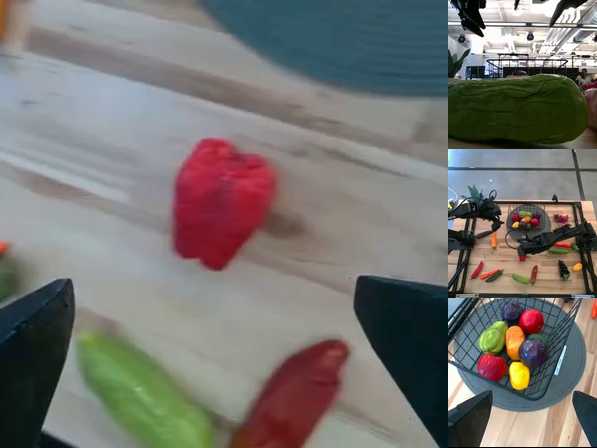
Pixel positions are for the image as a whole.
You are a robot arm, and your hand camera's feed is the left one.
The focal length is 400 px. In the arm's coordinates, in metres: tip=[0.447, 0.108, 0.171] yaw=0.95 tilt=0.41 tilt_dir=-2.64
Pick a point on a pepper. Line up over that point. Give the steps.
Pepper: pixel (223, 198)
Where the gripper would land: (289, 207)
Offset right in the image ≈ -0.030 m
Offset up in the image ≈ 0.011 m
Image right, in the arm's axes = (cos(yaw), sin(yaw)) = (cos(0.95), sin(0.95)) = (0.582, 0.813)
Image up, in the arm's axes = (-sin(yaw), cos(yaw)) = (-0.813, 0.582)
Move = offset right * image right + offset up * image up = -0.030 * (0.582, 0.813) + 0.011 * (-0.813, 0.582) = (-0.026, -0.018) m
New position = tip + move = (0.447, 0.108) + (-0.026, -0.018) = (0.421, 0.090) m
Length of the move = sqrt((-0.026)^2 + (-0.018)^2) = 0.032 m
Lined up before moving (within 0.02 m)? 0.032 >= 0.02, so no
